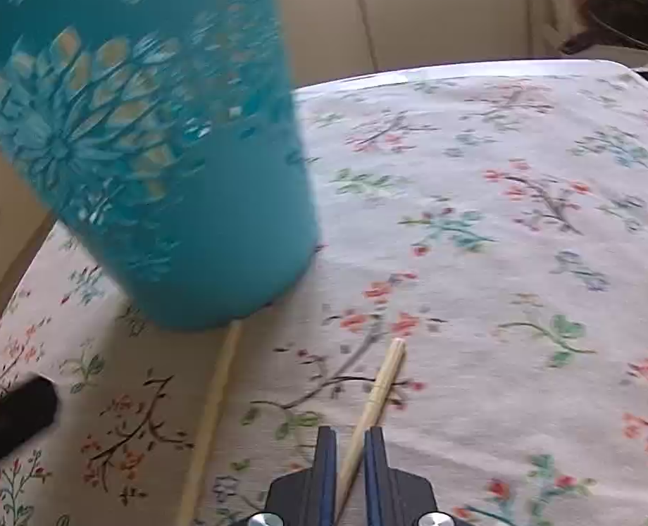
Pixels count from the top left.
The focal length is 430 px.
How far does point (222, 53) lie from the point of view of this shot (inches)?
4.6in
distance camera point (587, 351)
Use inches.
5.0in
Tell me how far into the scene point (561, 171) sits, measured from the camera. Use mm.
201mm
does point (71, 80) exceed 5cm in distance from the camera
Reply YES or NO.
YES
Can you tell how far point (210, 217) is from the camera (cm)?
14.6cm
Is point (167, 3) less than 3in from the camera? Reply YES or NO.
NO
